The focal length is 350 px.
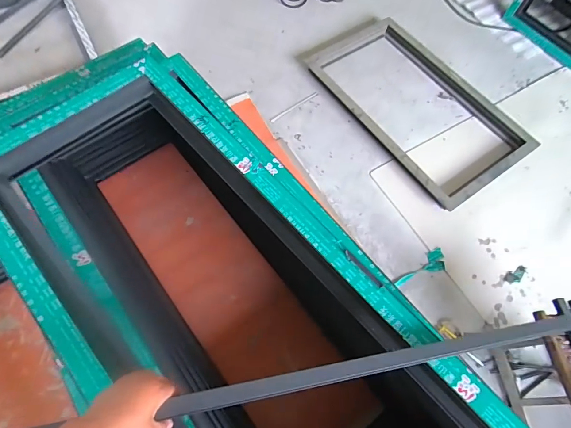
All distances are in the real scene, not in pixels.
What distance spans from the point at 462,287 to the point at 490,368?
0.947 feet

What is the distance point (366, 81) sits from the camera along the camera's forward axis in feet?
5.572

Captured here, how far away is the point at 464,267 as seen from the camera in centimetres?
136.8

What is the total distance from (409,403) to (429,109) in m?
1.234

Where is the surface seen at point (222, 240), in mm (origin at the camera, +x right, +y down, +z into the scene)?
(-254, 108, 1426)

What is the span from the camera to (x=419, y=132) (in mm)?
1593

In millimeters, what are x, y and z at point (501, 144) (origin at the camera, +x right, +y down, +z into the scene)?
(941, -304, 1544)

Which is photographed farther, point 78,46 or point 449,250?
point 78,46

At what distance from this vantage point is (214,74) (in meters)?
1.726

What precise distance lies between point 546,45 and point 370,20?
92.7cm

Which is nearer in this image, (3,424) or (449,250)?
(3,424)

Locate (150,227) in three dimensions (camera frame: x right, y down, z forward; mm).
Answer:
(-529, 55, 1390)

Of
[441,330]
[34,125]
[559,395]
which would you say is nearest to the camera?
[34,125]

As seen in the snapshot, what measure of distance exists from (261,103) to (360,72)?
50.7 cm

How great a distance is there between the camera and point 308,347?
1.203 meters

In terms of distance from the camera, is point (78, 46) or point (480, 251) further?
point (78, 46)

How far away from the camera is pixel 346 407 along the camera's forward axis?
1.181 metres

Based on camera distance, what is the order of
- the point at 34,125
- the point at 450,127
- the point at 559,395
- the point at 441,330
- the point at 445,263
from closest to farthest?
the point at 34,125 < the point at 559,395 < the point at 441,330 < the point at 445,263 < the point at 450,127

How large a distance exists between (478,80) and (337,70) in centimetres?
78.1

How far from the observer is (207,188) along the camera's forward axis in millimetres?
1473

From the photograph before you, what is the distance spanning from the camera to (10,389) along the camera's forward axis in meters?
1.143

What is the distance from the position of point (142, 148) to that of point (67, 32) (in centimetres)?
84.1

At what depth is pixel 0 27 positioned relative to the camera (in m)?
1.759
